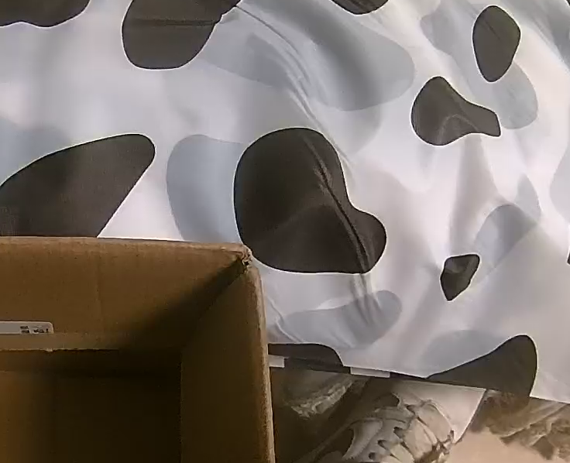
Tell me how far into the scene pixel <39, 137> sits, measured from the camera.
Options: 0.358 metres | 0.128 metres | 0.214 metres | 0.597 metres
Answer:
0.214 metres
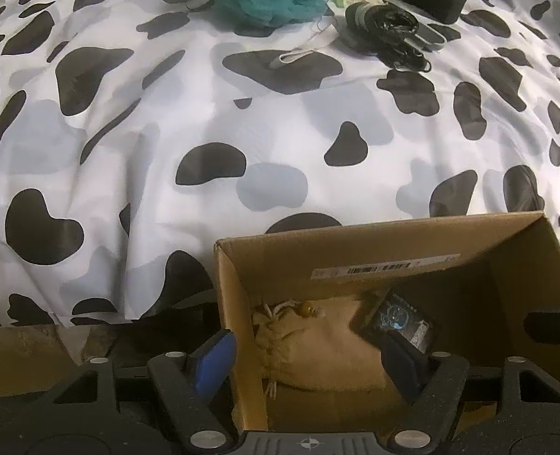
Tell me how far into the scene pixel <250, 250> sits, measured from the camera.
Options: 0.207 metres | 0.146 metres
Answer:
0.207 metres
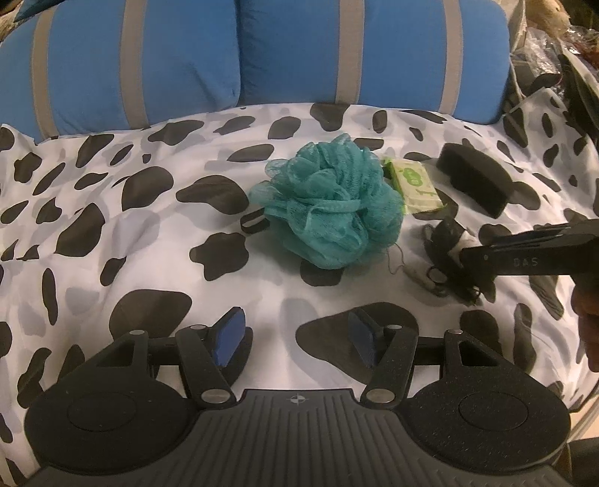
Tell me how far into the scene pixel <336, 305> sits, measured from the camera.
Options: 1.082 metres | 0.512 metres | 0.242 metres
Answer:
0.242 metres
